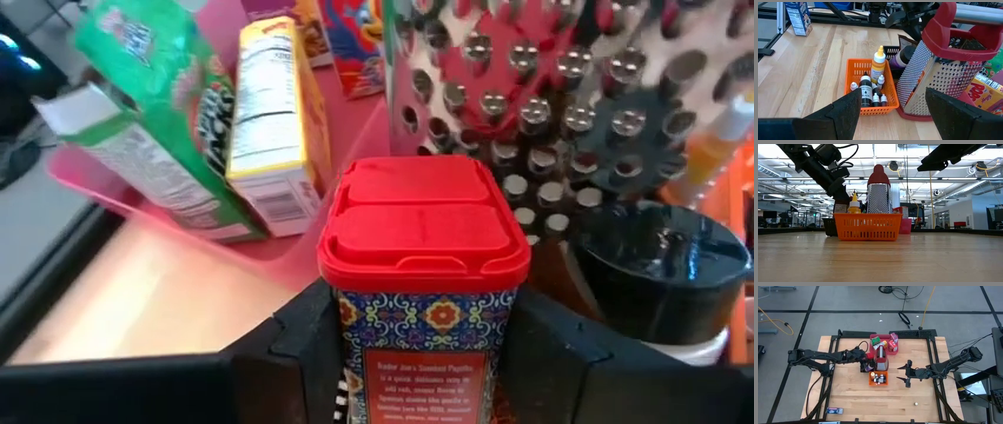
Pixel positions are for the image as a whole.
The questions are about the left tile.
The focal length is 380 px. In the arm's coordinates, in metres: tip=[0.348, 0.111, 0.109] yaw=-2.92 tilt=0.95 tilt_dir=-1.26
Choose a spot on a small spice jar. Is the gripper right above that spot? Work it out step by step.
Small spice jar: pixel (421, 255)
Spot straight below the gripper: (415, 282)
Offset right in the picture: about 0.003 m
Offset up in the picture: about -0.010 m (measured parallel to the ground, though from here the point appears above the landing spot)
Picture right, in the arm's axes = (cos(yaw), sin(yaw)) = (cos(-2.92), sin(-2.92)) = (-0.976, -0.220)
Picture up, in the arm's axes = (-sin(yaw), cos(yaw)) = (0.220, -0.976)
Move = offset right * picture right + offset up * picture up = 0.003 * (-0.976, -0.220) + (-0.010) * (0.220, -0.976) = (-0.005, 0.009) m
Target = tip + move = (0.348, 0.111) + (-0.005, 0.009) = (0.343, 0.120) m
Length of the move = sqrt((-0.005)^2 + 0.009^2) = 0.010 m
Lined up (within 0.02 m)? 0.010 < 0.02, so yes
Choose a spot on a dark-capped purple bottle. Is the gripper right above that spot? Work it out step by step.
Dark-capped purple bottle: pixel (672, 265)
Spot straight below the gripper: (415, 282)
Offset right in the picture: about 0.068 m
Offset up in the picture: about -0.002 m
Picture right, in the arm's axes = (cos(yaw), sin(yaw)) = (cos(-2.92), sin(-2.92)) = (-0.976, -0.220)
Picture up, in the arm's axes = (-sin(yaw), cos(yaw)) = (0.220, -0.976)
Move = offset right * picture right + offset up * picture up = 0.068 * (-0.976, -0.220) + (-0.002) * (0.220, -0.976) = (-0.067, -0.013) m
Target = tip + move = (0.348, 0.111) + (-0.067, -0.013) = (0.281, 0.098) m
Length of the move = sqrt((-0.067)^2 + (-0.013)^2) = 0.068 m
Lined up (within 0.02 m)? 0.068 >= 0.02, so no
